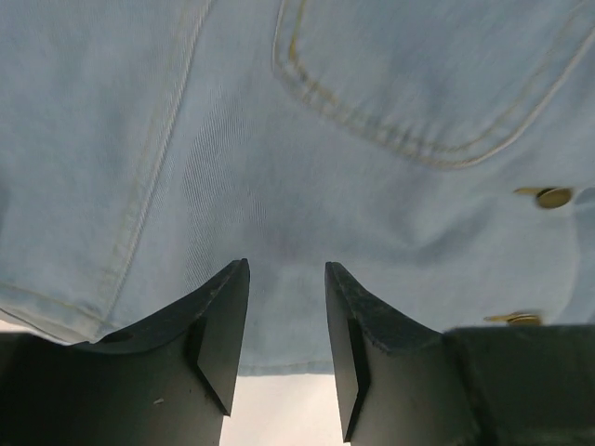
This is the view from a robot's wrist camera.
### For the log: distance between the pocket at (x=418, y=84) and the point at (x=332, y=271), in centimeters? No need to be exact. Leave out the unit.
10

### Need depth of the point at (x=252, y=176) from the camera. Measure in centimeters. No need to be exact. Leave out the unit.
18

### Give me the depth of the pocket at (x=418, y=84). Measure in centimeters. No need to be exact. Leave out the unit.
17

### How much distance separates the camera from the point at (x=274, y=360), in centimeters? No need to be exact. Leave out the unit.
23

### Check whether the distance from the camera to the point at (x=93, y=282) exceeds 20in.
no

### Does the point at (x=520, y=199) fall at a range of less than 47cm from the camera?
yes

